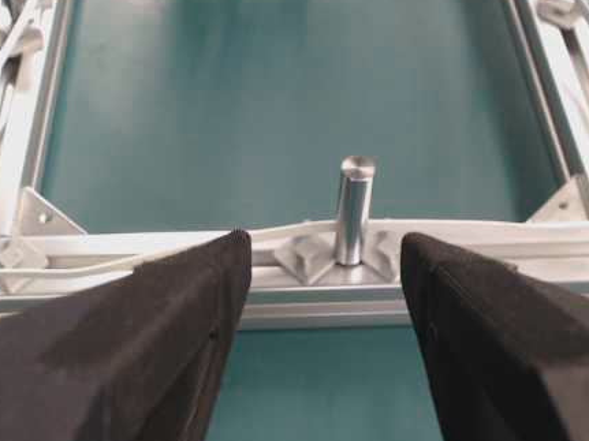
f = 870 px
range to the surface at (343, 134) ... 431 mm.
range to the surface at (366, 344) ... 355 mm.
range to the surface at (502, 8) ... 496 mm.
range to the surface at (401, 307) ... 351 mm.
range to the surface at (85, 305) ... 99 mm.
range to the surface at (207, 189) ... 406 mm.
